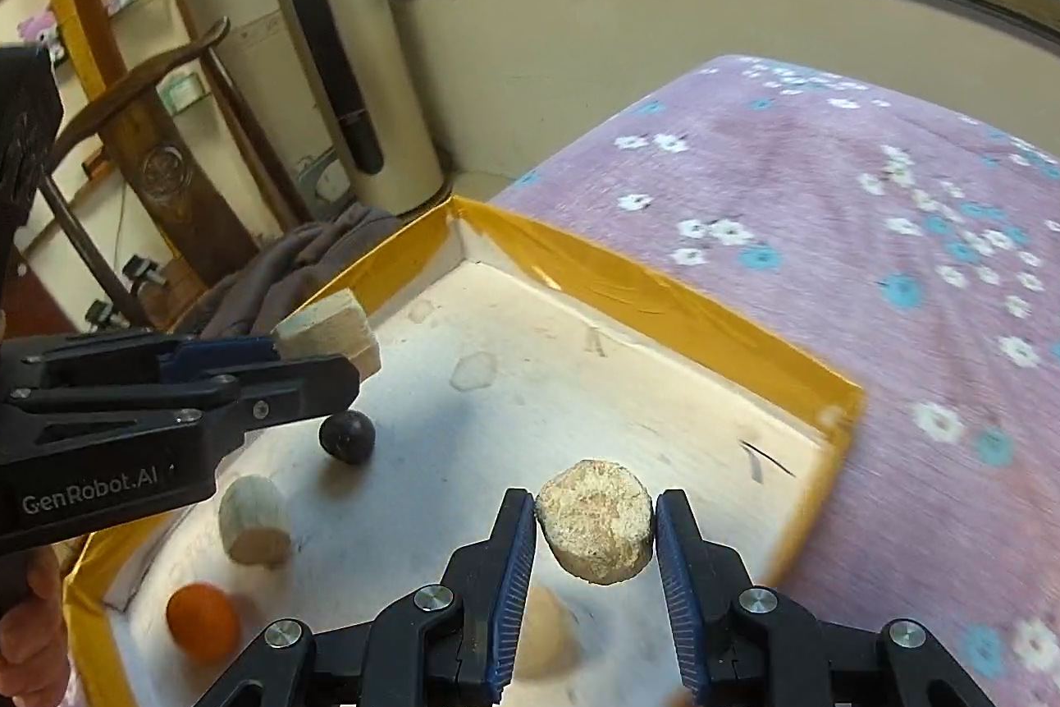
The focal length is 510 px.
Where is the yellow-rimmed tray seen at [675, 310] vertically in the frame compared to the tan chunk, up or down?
up

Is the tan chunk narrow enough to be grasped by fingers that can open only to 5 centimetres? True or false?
true

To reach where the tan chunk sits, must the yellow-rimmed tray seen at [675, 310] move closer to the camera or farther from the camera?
closer

